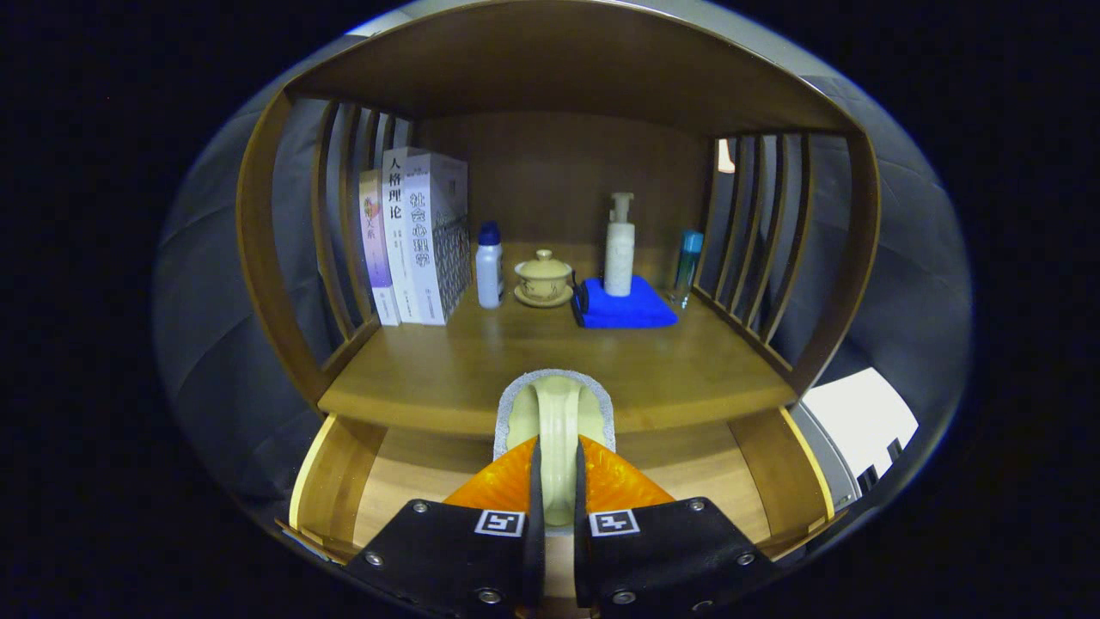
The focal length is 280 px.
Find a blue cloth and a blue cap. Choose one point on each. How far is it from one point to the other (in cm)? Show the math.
Blue cloth: pixel (639, 310), depth ≈ 37.2 cm
Blue cap: pixel (491, 233), depth ≈ 34.8 cm
Offset across the image ≈ 23.1 cm
Depth offset = 37.2 - 34.8 = 2.4 cm
Total distance = √(offset across the image² + depth offset²) = √(23.1² + 2.4²) = 23.2 cm
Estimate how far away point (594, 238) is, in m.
0.471
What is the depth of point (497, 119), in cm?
33.8
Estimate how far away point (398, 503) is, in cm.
20.8
